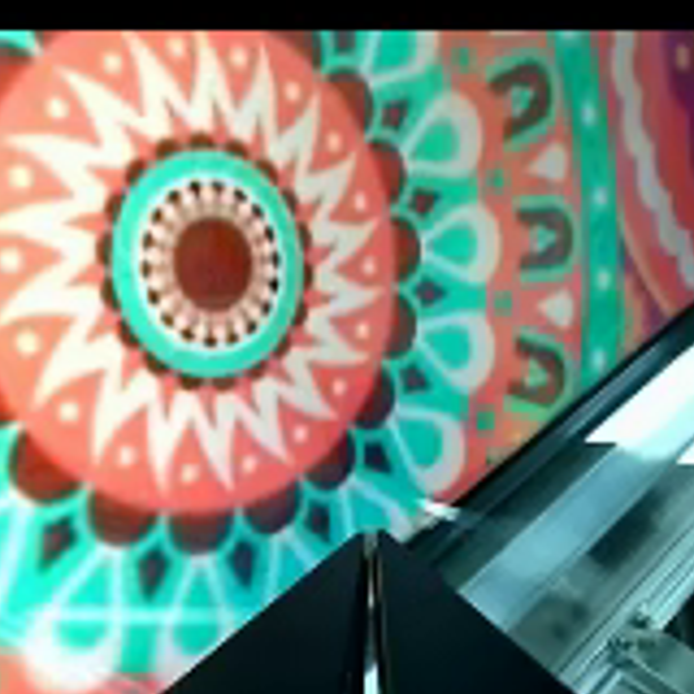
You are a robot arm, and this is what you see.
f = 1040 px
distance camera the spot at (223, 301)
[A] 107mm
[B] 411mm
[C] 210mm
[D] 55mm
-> B
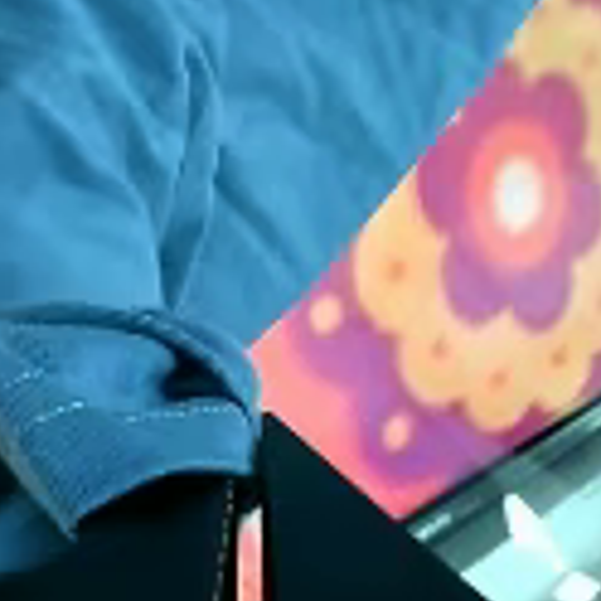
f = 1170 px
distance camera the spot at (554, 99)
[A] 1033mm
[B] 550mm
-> B
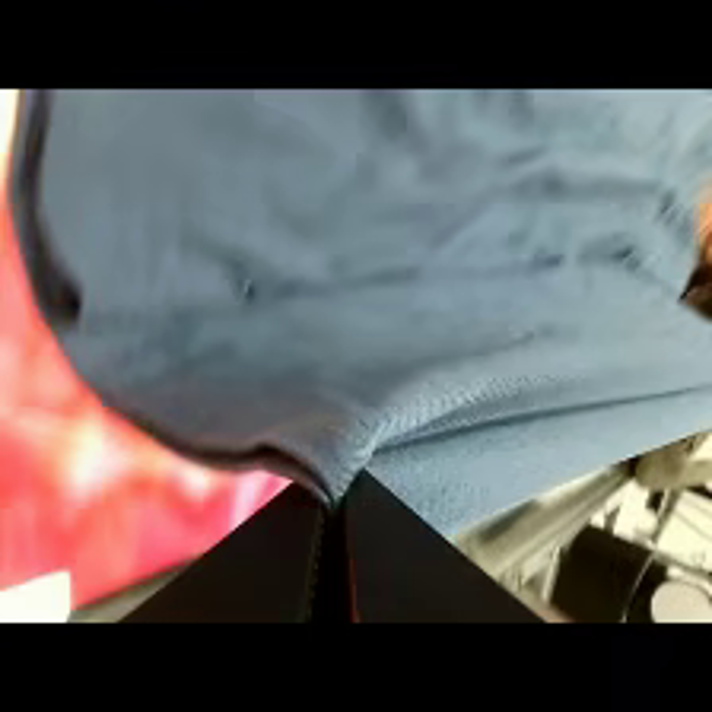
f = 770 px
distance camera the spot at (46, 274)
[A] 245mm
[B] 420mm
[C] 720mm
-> A
